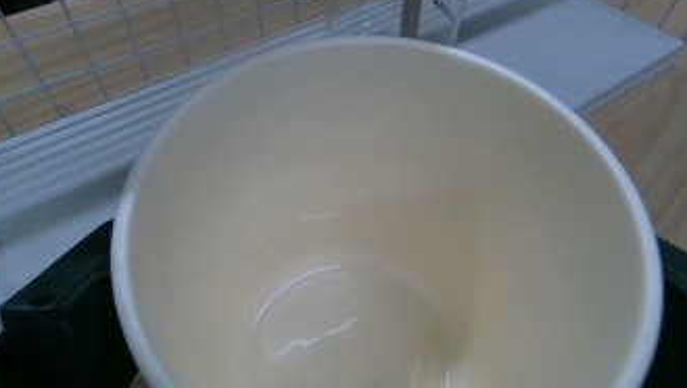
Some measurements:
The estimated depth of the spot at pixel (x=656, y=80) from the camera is 29.6 cm.
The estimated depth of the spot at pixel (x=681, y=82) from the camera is 29.5 cm.
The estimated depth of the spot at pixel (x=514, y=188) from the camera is 9.6 cm.
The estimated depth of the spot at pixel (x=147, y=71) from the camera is 27.6 cm.
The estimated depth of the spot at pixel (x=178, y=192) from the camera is 8.2 cm.
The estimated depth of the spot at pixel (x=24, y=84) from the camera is 27.7 cm.
